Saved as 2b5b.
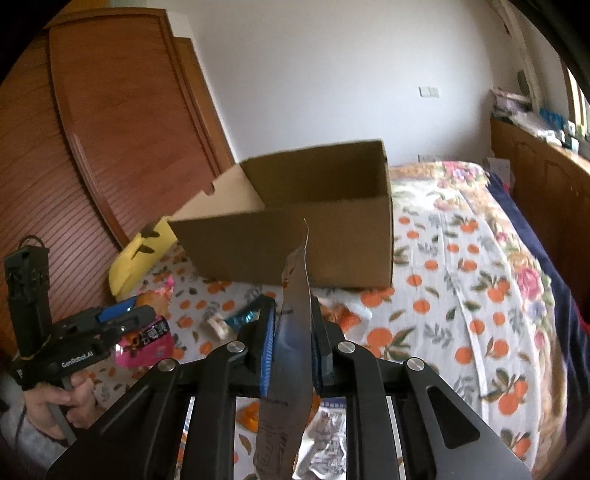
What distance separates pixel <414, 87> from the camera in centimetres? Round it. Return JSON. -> {"value_cm": 128}
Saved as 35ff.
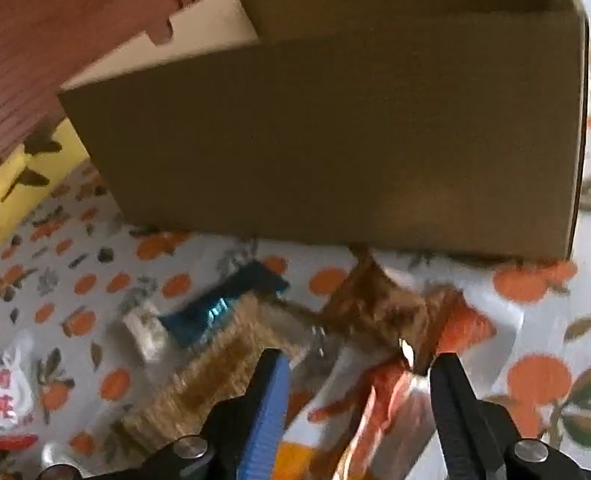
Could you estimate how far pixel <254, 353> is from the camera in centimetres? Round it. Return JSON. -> {"value_cm": 19}
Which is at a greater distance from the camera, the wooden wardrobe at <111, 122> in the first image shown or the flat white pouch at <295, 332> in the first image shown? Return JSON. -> {"value": "wooden wardrobe"}
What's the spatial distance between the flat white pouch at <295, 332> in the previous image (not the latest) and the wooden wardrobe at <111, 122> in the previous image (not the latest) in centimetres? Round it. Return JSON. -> {"value_cm": 101}
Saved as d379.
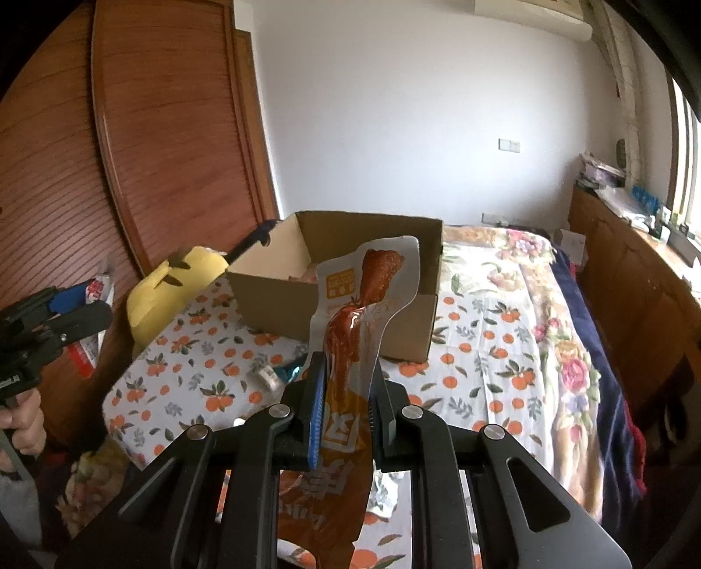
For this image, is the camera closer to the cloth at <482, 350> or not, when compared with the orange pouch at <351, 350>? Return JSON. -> {"value": false}
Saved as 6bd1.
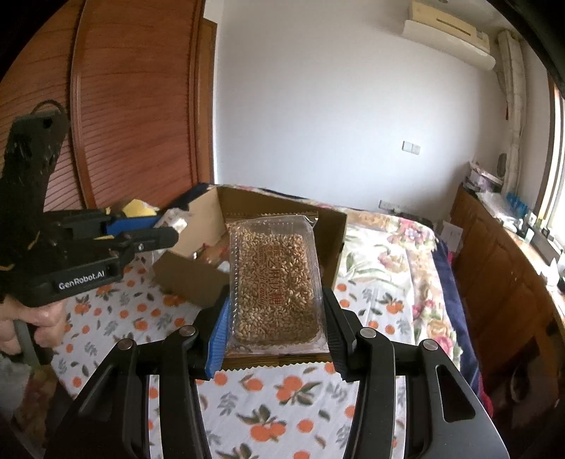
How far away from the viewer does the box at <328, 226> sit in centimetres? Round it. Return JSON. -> {"value_cm": 43}
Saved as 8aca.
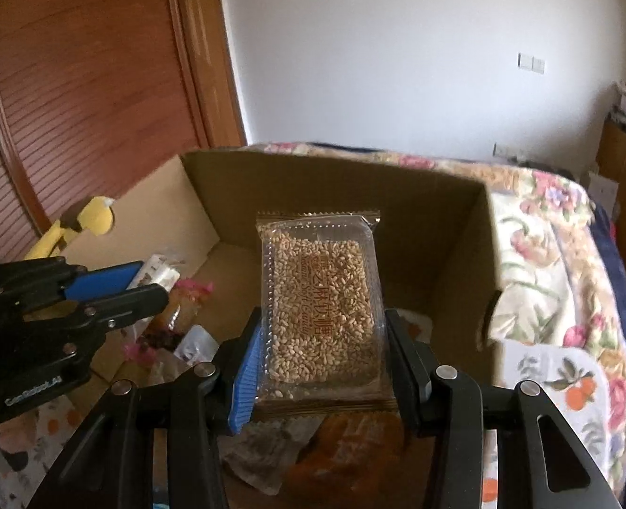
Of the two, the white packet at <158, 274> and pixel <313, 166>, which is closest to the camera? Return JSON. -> {"value": "white packet at <158, 274>"}
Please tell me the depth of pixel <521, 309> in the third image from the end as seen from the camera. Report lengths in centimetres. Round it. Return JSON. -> {"value_cm": 42}
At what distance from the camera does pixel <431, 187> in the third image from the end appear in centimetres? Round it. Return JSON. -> {"value_cm": 186}
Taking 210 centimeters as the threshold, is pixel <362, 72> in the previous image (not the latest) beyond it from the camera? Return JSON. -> {"value": false}
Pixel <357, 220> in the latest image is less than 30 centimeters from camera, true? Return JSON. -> {"value": true}
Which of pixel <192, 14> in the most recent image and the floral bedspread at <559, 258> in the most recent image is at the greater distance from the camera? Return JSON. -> {"value": "pixel <192, 14> in the most recent image"}
